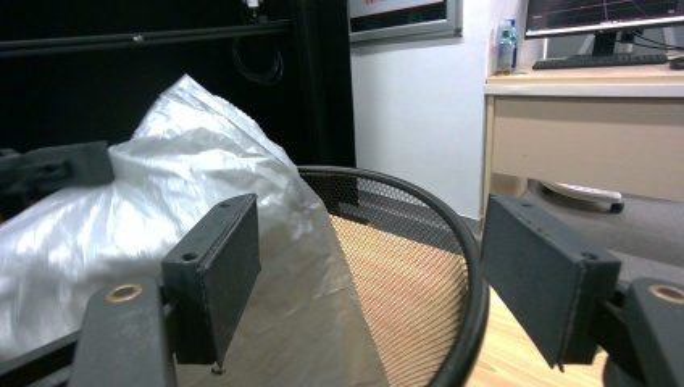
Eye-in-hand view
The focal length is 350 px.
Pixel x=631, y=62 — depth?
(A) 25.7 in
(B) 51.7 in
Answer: B
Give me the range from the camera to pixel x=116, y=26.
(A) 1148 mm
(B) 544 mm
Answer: A
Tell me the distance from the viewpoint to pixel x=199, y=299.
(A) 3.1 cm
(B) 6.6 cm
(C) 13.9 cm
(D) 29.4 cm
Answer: B
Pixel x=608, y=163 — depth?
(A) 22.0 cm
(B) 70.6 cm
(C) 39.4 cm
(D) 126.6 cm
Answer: D
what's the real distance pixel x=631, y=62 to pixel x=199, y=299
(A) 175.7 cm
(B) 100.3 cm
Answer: A
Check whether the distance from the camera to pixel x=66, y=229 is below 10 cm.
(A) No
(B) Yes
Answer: A
